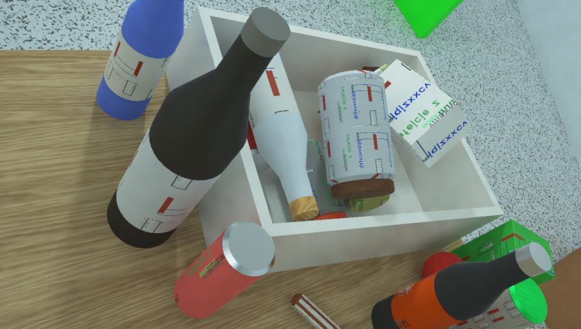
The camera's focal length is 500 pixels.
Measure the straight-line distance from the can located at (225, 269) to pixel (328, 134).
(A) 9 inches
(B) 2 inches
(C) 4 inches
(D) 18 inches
(A) 9 inches
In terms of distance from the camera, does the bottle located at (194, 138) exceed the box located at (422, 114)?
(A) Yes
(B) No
(B) No
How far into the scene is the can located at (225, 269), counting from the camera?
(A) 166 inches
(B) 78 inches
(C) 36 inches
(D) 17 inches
(D) 17 inches
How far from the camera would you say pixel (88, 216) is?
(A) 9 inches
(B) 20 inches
(B) 20 inches
